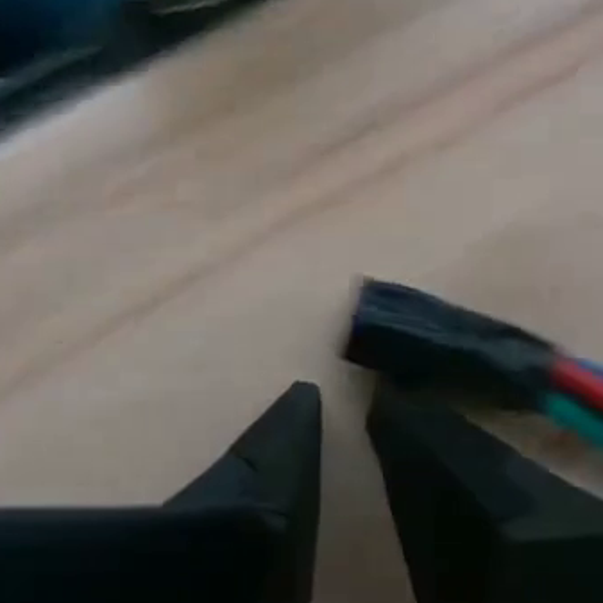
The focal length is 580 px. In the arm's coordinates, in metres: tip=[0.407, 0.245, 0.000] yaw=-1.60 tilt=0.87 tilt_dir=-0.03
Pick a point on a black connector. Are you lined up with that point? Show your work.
Black connector: at (435, 344)
Spot straight below the gripper: (348, 400)
Offset right in the picture ≈ 0.016 m
Offset up in the picture ≈ 0.006 m
Picture right, in the arm's axes = (cos(yaw), sin(yaw)) = (cos(-1.60), sin(-1.60)) = (-0.029, -1.000)
Picture up, in the arm's axes = (-sin(yaw), cos(yaw)) = (1.000, -0.029)
Move = offset right × picture right + offset up × picture up = 0.016 × (-0.029, -1.000) + 0.006 × (1.000, -0.029) = (0.006, -0.016) m
Target = tip + move = (0.407, 0.245) + (0.006, -0.016) = (0.413, 0.229) m
Length of the move = √(0.006² + (-0.016)²) = 0.017 m
Lined up (within 0.02 m)? 0.017 < 0.02, so yes
